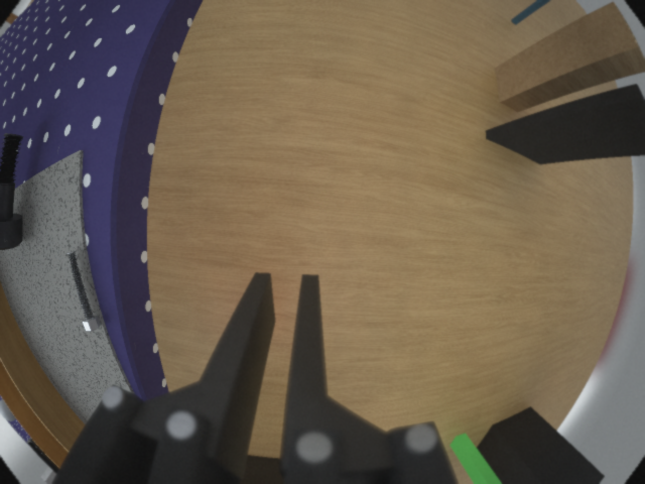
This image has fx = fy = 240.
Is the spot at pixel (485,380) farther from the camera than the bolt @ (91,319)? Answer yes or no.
yes
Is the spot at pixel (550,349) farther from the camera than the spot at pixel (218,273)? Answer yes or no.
yes
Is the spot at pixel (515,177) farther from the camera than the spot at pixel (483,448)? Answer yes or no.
no
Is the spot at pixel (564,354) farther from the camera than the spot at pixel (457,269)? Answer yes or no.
yes
